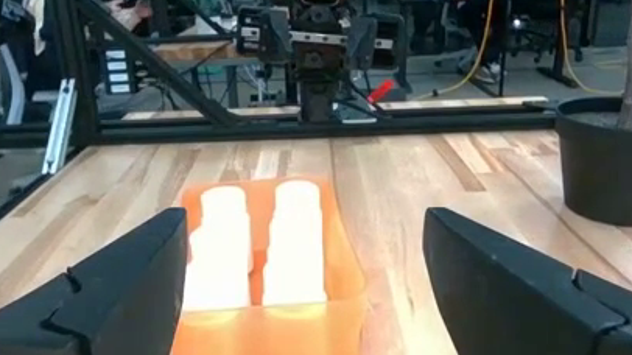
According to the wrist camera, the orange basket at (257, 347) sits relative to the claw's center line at 14.5 cm down.
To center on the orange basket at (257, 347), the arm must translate left.
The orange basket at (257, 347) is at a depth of 28.1 cm.
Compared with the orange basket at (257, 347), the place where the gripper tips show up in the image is higher.
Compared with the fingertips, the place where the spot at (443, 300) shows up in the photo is lower.
